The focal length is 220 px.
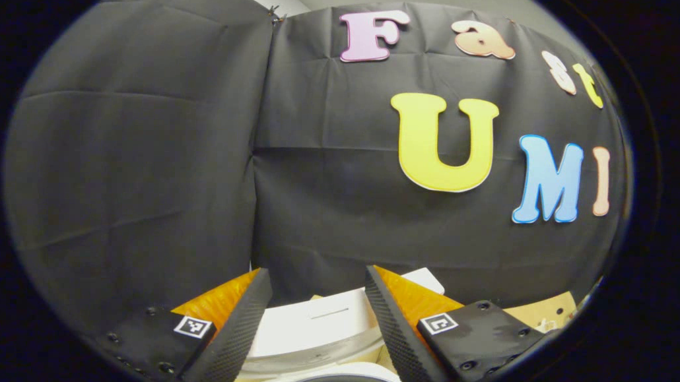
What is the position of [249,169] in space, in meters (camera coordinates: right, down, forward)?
(-0.360, -0.097, 0.777)

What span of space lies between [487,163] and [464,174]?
0.301ft

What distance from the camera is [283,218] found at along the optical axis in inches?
30.18

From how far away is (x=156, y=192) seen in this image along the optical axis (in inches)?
17.57

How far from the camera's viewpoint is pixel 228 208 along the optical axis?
0.697m

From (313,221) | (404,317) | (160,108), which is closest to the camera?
(404,317)

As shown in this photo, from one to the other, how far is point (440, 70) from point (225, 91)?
788 mm

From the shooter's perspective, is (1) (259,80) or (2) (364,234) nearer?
(2) (364,234)

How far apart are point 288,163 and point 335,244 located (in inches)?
14.61

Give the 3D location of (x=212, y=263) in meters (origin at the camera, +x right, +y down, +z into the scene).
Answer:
(-0.457, 0.317, 0.633)

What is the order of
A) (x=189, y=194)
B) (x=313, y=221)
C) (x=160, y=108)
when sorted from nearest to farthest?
(x=160, y=108)
(x=189, y=194)
(x=313, y=221)

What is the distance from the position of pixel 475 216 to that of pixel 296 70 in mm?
940

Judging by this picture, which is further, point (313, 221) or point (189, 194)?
point (313, 221)

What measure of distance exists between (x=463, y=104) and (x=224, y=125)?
2.734 ft

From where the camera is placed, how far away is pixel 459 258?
0.586 meters

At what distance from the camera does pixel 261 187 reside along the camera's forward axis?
0.793 meters

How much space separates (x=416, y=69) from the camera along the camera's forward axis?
59.0cm

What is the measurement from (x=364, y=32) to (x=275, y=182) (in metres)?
0.809

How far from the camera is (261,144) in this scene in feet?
2.592

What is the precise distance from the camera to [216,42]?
0.509 meters

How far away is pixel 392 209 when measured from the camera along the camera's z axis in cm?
64.8

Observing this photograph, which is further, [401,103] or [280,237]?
[280,237]

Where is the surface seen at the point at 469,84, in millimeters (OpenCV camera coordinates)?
(457, -392, 523)
